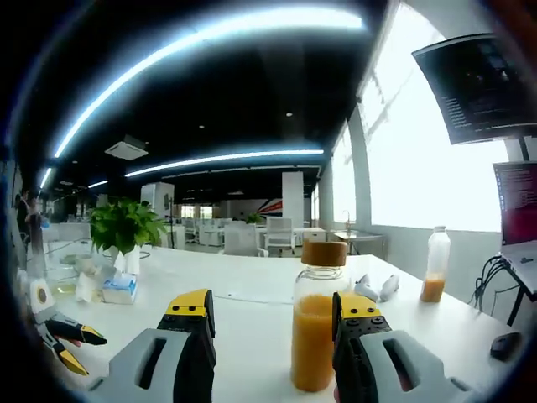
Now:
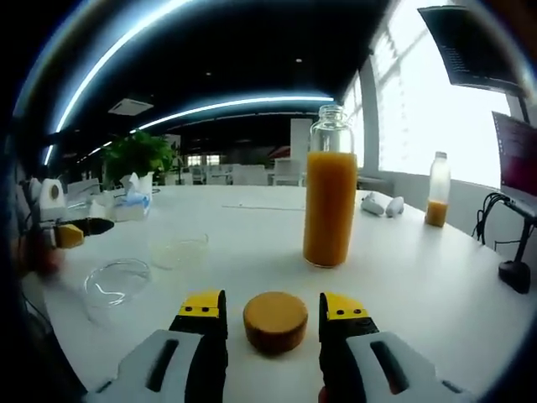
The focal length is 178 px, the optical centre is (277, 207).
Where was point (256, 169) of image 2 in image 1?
[248, 227]
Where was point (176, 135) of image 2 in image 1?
[170, 184]
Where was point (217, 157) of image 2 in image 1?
[210, 208]
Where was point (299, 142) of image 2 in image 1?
[290, 197]
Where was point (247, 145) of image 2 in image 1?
[240, 200]
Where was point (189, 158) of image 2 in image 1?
[182, 207]
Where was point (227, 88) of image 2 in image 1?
[220, 141]
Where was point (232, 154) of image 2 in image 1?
[224, 205]
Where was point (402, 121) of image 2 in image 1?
[393, 172]
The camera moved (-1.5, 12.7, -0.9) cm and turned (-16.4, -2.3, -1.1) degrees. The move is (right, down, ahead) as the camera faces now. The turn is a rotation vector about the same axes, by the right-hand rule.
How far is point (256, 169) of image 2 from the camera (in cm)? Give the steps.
Match in image 1: (248, 227)
Lens distortion: small
With the camera's turn undone = (248, 227) rotated by (16.4, 2.3, 1.1) degrees = (255, 175)
Shift in y = 175 − 169 = 6 px, too small to triangulate
Estimated depth ≈ 286.9 cm
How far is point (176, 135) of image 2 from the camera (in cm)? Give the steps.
Match in image 1: (170, 184)
Lens distortion: too large to triangulate
Estimated depth ≈ 468.4 cm
